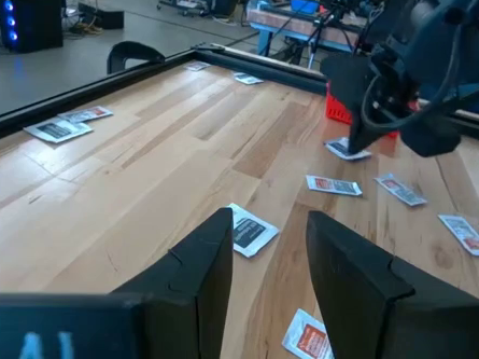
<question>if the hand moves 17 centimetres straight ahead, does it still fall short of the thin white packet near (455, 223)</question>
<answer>Yes</answer>
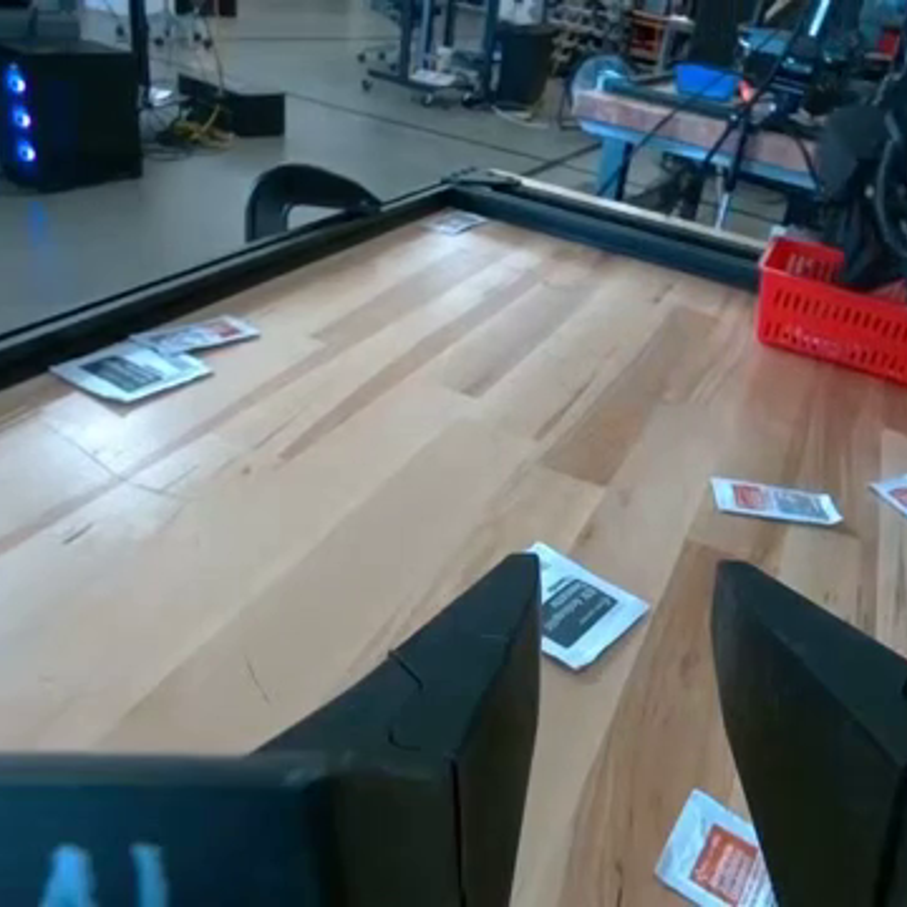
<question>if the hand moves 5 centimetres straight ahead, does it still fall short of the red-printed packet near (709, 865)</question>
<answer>Yes</answer>
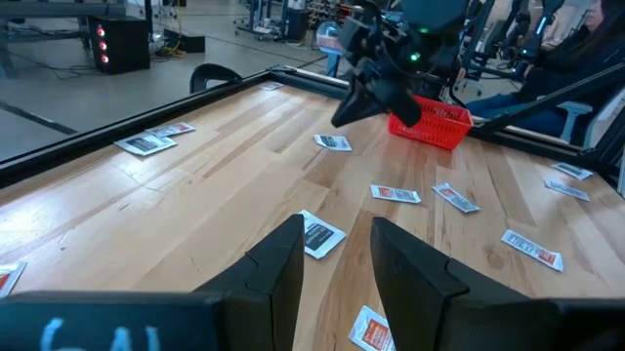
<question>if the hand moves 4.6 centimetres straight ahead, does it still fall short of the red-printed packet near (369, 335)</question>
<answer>Yes</answer>
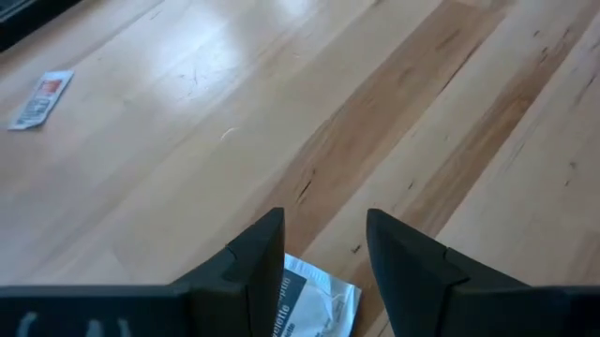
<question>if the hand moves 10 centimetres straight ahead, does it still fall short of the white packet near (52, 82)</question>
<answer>Yes</answer>
